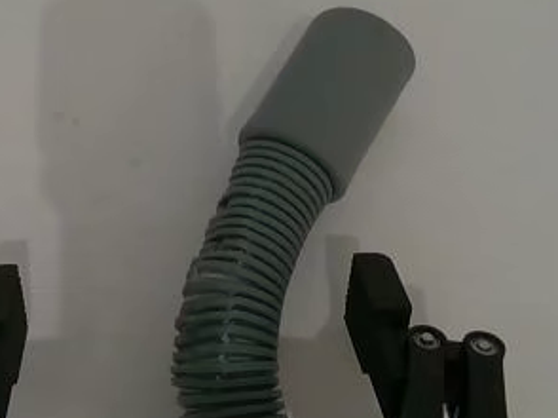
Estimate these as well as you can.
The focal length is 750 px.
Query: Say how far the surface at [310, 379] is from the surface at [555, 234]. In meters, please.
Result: 0.068
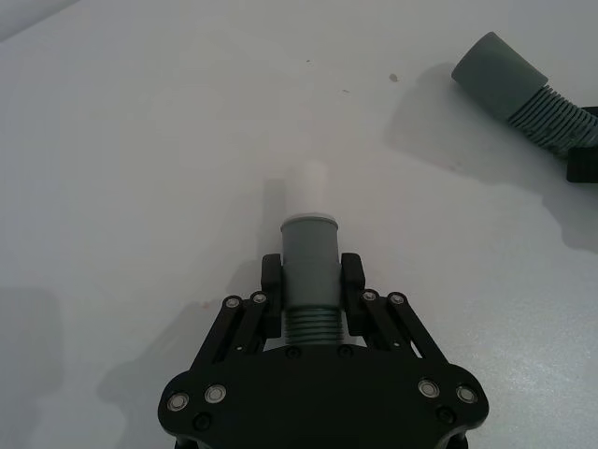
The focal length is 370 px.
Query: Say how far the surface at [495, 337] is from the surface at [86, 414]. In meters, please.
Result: 0.169
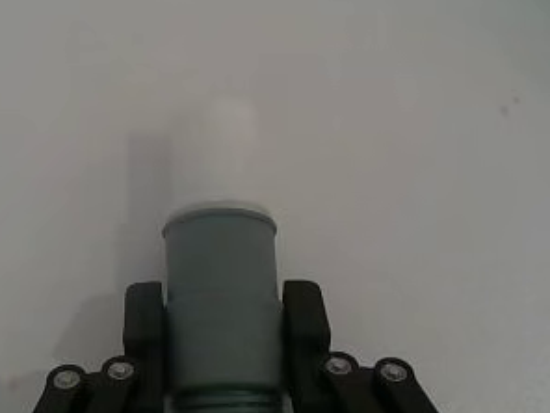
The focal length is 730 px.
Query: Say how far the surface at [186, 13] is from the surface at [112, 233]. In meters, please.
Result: 0.061
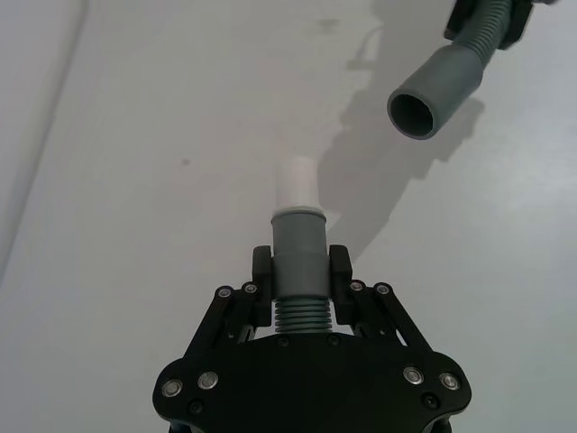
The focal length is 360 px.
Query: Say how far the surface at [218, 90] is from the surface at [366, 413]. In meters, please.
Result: 0.296
